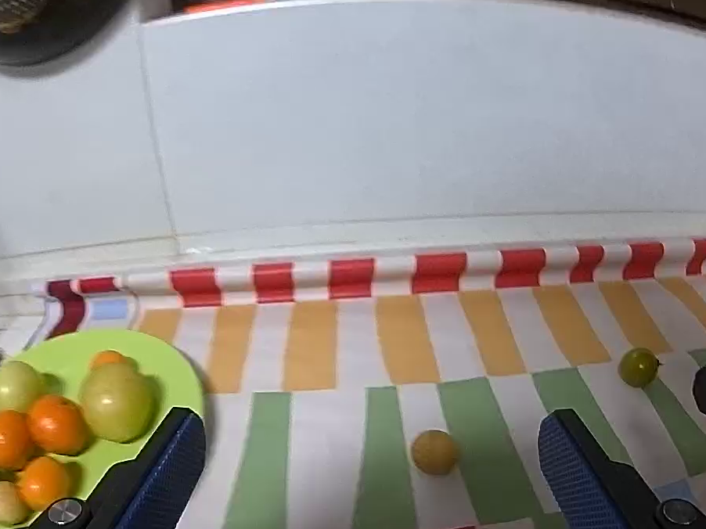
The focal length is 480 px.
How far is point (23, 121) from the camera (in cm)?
32.5
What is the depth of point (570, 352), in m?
0.347
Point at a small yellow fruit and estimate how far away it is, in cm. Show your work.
Location: (436, 454)
Endpoints: (411, 453), (459, 453)
Size in pixels = 459 - 411 = 48 px
Physical size ≈ 2.7 cm
Distance from the camera = focal length * physical size / size in pixels = 480 * 2.7 / 48 = 27.0 cm
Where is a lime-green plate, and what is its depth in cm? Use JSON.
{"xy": [62, 358], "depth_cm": 33.0}
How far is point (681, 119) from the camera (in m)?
0.371
